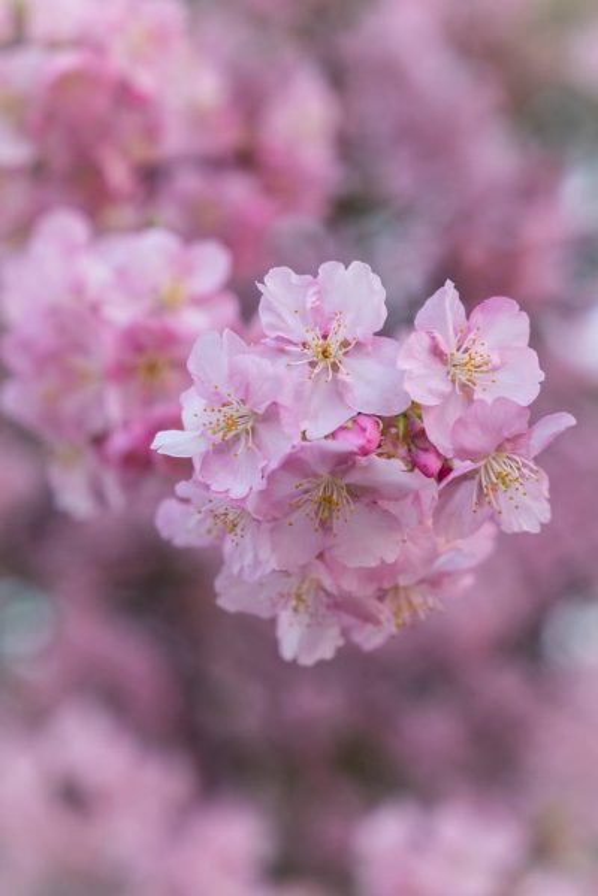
How far from the camera would you say the pink cherry blossom @ (334, 342) is? [cm] Tell me briefly. Answer: 42.5 centimetres or so.
Please tell me the depth of the pale pink petal @ (374, 380) as seen from the camera. [cm] Tell me briefly. Answer: 41.8 centimetres.
Which of the point at (482, 415) or the point at (187, 296) is the shorter distance from the camera? Tell me briefly. Answer: the point at (482, 415)
Depth estimate for the flower center @ (504, 478), please. [cm] Tell me briefly. Answer: I'd estimate 42.6 centimetres.
i need the depth for the clustered blossoms bunch @ (358, 456)
[cm] Tell me briefly. Answer: Around 40.9 centimetres.
If I'm looking through this camera, how far away is the point at (393, 444)? [cm] Tell me briefly. Answer: The depth is 42.2 centimetres.
So how far away from us is the point at (71, 447) in this picture? [cm] Tell me briefly. Answer: About 56.3 centimetres.
How far is the point at (71, 447) away from the pink cherry blossom @ (334, 342)? [cm] Tell me briefly. Answer: Somewhere around 15.7 centimetres.
